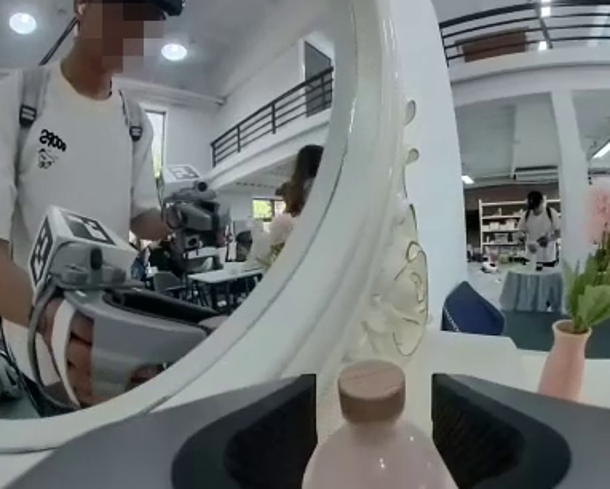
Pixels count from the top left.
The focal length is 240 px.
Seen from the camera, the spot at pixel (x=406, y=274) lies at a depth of 20.7 cm.
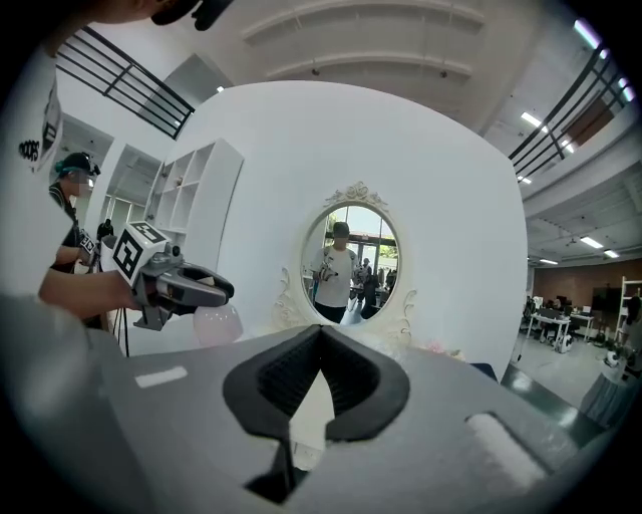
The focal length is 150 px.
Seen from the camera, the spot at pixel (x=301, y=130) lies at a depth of 77.1 cm.
